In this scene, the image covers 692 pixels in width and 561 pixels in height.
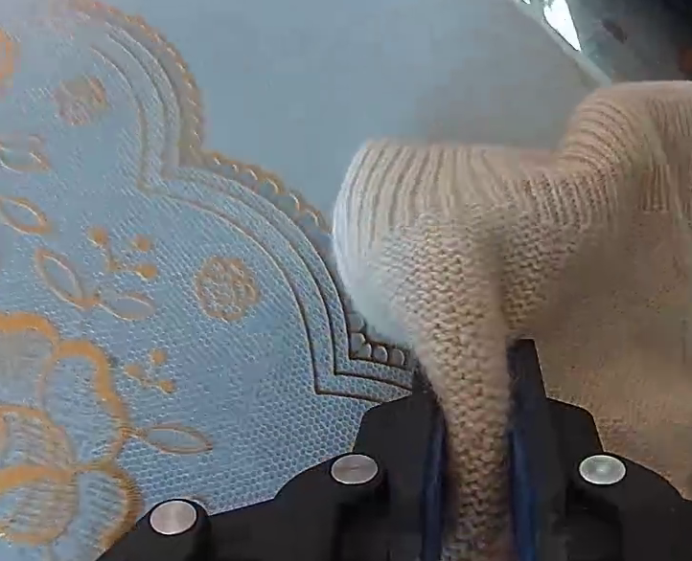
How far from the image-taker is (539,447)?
81mm

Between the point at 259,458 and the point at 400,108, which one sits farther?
the point at 400,108

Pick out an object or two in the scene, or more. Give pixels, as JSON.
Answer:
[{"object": "cream knit sweater", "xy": [628, 280]}]

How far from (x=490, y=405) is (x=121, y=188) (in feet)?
0.54

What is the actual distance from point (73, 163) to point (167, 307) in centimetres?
6.7

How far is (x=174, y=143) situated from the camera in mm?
221

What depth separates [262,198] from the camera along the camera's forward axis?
8.80 inches

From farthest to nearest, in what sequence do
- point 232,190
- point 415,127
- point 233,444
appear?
1. point 415,127
2. point 232,190
3. point 233,444

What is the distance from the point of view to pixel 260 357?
0.658ft

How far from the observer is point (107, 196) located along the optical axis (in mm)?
204

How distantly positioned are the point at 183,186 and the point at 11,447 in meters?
0.11

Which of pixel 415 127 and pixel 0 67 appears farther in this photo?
pixel 415 127

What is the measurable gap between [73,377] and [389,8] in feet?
0.79

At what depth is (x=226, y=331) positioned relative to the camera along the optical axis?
20.0cm

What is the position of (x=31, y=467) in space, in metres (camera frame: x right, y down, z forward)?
(-0.101, 0.060, 0.160)

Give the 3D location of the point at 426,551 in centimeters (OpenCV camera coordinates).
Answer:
(0.9, 3.6, 7.2)

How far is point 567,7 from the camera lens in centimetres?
191.2

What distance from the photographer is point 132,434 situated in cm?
17.6
